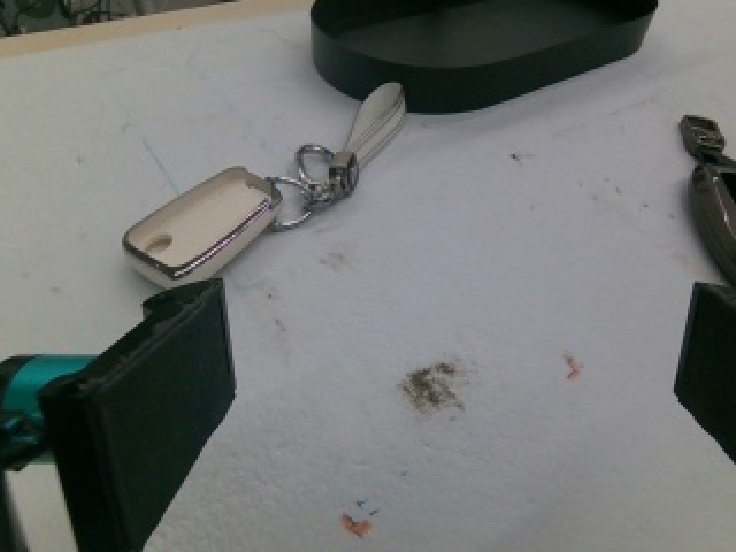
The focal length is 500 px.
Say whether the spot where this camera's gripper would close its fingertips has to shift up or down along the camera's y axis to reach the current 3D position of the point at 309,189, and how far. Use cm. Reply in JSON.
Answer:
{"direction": "up", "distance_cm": 5.0}

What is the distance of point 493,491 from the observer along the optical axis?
156mm

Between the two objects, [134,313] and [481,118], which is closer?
[134,313]

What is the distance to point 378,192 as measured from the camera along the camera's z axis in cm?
25.5

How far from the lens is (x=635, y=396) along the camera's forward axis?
0.586 feet

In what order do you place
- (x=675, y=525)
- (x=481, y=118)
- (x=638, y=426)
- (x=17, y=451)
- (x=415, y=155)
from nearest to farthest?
(x=17, y=451)
(x=675, y=525)
(x=638, y=426)
(x=415, y=155)
(x=481, y=118)

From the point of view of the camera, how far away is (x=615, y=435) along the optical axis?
16.9cm

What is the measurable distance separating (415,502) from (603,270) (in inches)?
5.37

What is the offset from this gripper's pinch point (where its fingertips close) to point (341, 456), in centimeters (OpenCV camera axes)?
(-2.6, 5.1, 5.1)

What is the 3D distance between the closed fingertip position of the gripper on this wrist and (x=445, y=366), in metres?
0.080

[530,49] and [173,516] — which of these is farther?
[530,49]

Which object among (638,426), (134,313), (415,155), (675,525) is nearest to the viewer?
(675,525)

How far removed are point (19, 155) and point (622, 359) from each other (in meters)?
0.304

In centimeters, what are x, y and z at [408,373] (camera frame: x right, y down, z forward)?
(1.5, 3.6, 18.5)

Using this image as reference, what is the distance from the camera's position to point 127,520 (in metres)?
0.065

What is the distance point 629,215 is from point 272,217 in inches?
7.03

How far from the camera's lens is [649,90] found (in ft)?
1.110

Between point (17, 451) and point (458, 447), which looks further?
point (458, 447)

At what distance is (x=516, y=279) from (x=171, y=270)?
0.467ft

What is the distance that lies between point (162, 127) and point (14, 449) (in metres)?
0.256

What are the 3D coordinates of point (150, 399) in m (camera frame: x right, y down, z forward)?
(-0.030, 0.017, 0.071)

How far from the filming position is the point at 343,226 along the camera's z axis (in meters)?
0.237

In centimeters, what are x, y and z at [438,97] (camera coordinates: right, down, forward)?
(4.3, -10.7, 29.7)

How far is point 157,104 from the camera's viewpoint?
0.304m

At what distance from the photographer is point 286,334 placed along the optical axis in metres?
0.196

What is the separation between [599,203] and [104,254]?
238mm

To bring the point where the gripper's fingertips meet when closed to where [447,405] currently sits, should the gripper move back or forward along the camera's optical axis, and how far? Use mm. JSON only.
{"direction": "forward", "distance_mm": 63}
